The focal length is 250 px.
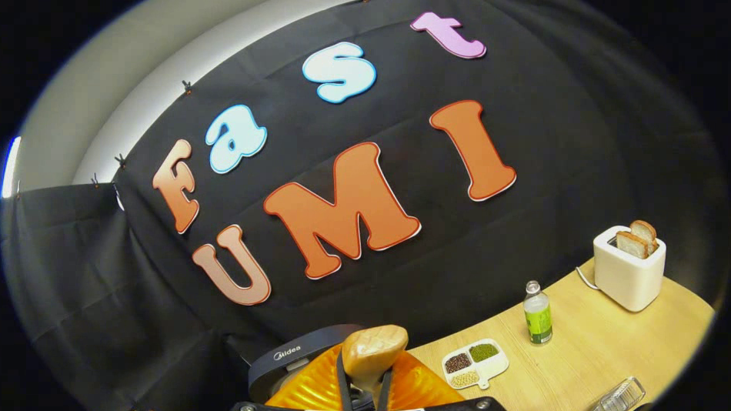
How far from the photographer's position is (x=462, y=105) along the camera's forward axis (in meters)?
0.606

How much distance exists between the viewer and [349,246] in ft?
2.201

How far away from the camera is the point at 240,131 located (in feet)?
2.225

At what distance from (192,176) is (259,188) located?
0.302 m

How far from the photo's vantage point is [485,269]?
65.1 centimetres

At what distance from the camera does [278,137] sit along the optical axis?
665mm

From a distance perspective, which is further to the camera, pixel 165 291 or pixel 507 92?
pixel 165 291

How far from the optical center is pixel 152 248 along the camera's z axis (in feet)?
2.491

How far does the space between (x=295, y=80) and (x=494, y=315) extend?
1.065 metres

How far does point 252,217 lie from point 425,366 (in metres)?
0.708

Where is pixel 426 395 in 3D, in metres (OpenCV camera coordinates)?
(0.026, 0.087, 0.070)

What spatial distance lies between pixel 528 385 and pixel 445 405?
532 mm

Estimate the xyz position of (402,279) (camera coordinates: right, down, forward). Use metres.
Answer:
(0.109, 0.238, 0.675)

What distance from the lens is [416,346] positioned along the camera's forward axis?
0.697 metres

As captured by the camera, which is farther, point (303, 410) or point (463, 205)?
point (463, 205)

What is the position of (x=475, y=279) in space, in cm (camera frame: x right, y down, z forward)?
(33.5, 24.1, 65.5)

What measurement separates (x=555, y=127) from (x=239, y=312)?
4.582 ft

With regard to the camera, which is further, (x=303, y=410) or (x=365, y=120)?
(x=365, y=120)

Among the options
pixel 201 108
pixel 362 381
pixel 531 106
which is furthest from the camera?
pixel 201 108

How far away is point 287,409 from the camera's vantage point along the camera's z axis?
0.054 meters

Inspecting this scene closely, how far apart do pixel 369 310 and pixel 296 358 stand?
525 mm

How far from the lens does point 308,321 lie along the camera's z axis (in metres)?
0.736

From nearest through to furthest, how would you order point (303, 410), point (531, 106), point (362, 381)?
point (303, 410) → point (362, 381) → point (531, 106)
